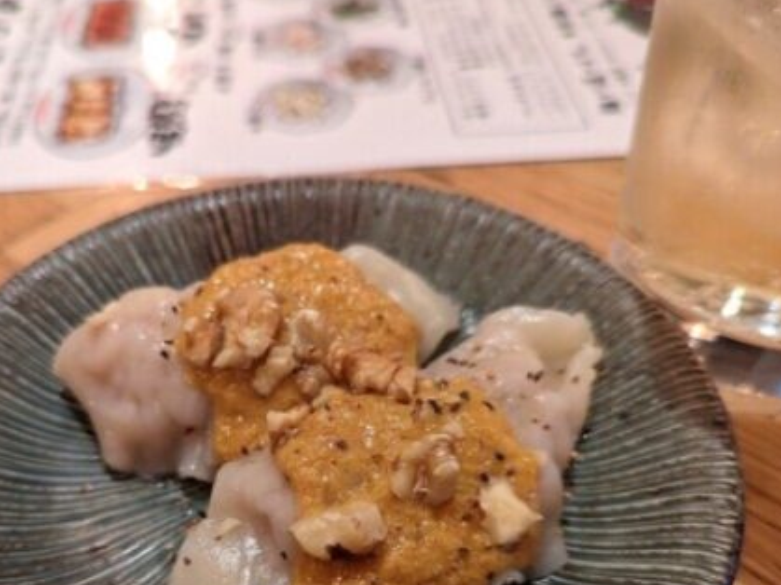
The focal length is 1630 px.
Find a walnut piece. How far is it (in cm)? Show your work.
Position in the image: (342, 531)
Edge pixels: (295, 539), (384, 524)
Span in the image = sqrt((384 - 295)**2 + (539 - 524)**2) = 90 px
Actual span ~ 1.5 cm
Depth = focal length * actual span / span in the image = 1630 * 1.5 / 90 = 27.2 cm
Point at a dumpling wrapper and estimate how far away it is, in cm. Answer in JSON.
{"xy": [265, 498], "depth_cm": 28.8}
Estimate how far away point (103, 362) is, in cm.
31.5
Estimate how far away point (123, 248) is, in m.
0.340
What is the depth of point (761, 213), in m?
0.305
